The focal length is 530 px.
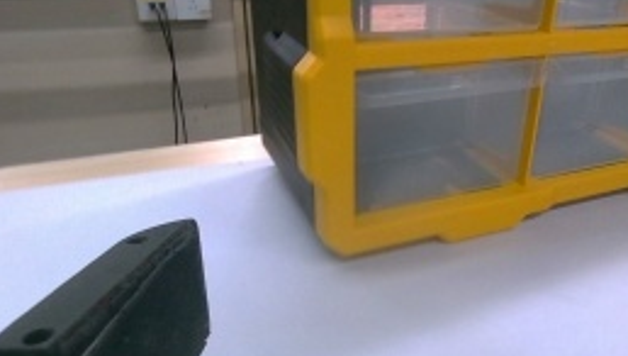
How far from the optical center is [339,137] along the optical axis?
0.866 feet

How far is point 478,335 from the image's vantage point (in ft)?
0.789

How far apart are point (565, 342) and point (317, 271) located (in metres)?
0.133

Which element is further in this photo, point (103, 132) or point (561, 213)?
point (103, 132)

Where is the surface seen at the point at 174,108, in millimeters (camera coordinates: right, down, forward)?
(-356, -179, 1456)

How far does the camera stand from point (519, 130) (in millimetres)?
311

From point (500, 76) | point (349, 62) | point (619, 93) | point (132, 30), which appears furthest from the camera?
point (132, 30)

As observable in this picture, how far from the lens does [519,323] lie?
245 mm

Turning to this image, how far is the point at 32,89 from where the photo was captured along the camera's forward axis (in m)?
1.367

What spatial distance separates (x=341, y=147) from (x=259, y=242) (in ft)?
0.292

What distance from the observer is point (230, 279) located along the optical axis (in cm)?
28.9

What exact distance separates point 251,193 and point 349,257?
0.333ft

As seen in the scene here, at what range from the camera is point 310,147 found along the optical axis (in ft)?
0.865

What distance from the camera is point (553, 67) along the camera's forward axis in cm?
28.9

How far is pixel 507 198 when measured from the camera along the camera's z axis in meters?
0.312

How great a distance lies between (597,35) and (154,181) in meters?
0.309

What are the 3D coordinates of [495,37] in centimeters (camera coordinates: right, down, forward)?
(9.6, -7.4, 27.2)

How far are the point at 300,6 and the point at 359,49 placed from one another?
3.7cm

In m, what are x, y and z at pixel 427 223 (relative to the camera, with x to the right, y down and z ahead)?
(0.066, 0.026, 0.299)

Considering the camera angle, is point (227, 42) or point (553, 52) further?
point (227, 42)

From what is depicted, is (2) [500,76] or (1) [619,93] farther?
(1) [619,93]

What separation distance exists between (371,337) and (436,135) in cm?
12.1

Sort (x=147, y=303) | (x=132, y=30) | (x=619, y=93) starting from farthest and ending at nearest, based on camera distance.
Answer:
(x=132, y=30)
(x=619, y=93)
(x=147, y=303)
